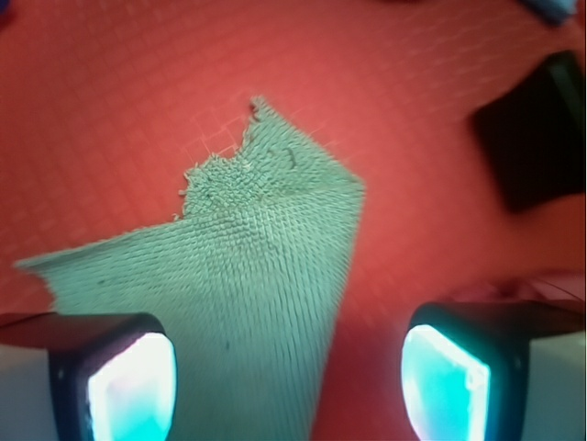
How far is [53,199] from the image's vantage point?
10.2 cm

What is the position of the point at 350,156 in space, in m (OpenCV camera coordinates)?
(0.028, -0.026, 0.116)

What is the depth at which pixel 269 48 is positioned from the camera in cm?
11.6

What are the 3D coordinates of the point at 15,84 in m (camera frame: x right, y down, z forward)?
(-0.100, -0.053, 0.103)

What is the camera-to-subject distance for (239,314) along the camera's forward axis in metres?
0.101

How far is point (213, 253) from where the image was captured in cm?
10.3

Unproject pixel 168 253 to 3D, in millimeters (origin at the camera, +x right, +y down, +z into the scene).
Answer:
(-38, 10, 103)

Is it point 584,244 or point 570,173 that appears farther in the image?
point 584,244

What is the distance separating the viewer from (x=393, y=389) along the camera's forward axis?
111 millimetres

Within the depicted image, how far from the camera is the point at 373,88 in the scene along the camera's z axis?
0.393 feet

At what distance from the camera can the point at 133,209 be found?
0.105 m

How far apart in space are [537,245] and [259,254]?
12.1 centimetres

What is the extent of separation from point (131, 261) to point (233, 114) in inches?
2.52

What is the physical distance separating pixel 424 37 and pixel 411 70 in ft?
0.061

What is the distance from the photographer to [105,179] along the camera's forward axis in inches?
4.12

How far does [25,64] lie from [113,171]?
0.188ft

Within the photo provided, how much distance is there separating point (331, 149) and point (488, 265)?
80 mm

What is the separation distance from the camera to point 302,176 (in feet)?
0.359

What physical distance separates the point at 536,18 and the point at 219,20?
6.31 inches
